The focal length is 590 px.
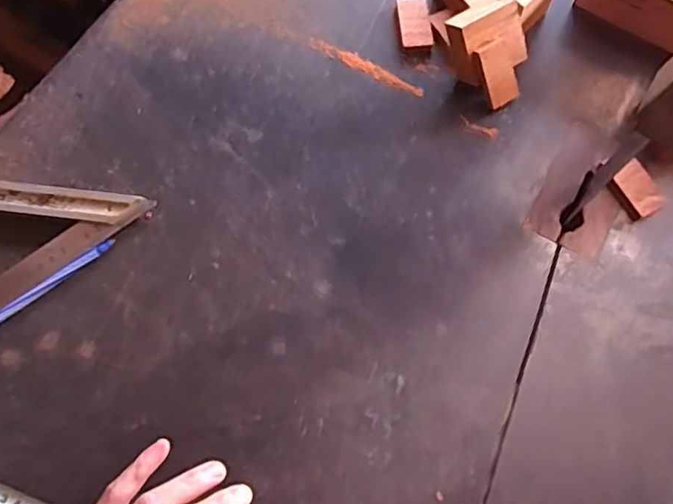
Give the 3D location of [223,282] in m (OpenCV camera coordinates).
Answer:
(-0.087, 0.021, 0.461)

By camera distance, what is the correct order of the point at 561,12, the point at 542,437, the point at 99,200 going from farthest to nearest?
the point at 561,12
the point at 99,200
the point at 542,437

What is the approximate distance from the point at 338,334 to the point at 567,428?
17.6 cm

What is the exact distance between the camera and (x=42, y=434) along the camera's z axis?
43.3 cm

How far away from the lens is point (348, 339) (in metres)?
0.448

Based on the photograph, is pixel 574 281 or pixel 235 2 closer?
pixel 574 281

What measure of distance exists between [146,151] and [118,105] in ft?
0.179

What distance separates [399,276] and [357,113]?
14.9 cm

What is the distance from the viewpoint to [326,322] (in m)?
0.452

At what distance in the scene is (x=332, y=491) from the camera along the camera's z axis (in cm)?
42.0

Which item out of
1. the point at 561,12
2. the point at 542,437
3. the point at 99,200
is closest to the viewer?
the point at 542,437

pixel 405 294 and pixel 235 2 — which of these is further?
pixel 235 2

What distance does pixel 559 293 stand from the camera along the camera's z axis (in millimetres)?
449

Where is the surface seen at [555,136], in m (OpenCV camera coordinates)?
(0.187, -0.099, 0.485)

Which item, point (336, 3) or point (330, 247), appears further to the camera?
point (336, 3)

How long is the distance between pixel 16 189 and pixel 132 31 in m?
0.178

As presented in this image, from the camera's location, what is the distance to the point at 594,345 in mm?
439

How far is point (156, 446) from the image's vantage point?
404mm

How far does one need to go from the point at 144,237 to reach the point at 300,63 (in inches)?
7.99

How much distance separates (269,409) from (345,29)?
33.3cm

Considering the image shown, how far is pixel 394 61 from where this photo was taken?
1.674 feet

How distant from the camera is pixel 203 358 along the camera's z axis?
445 mm

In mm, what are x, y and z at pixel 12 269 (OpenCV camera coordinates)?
(-246, 11, 460)
